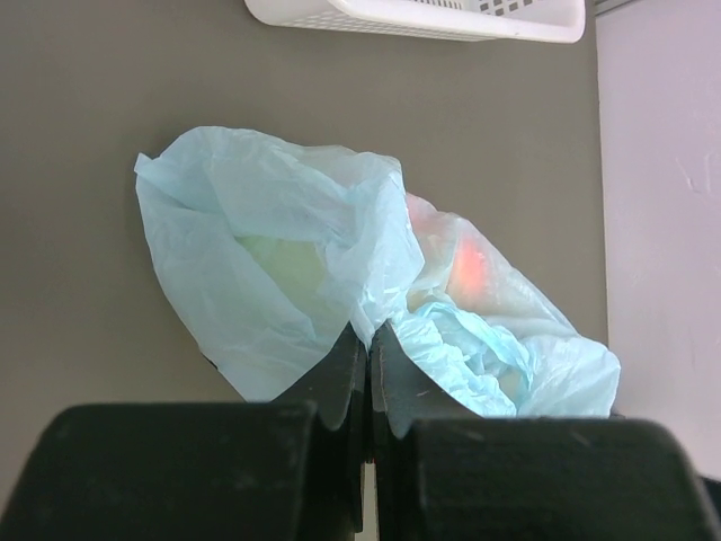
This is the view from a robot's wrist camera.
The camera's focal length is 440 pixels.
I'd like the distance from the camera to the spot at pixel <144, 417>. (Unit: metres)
0.034 m

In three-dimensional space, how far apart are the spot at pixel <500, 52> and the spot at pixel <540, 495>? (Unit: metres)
0.561 m

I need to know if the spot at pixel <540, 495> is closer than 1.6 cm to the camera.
no

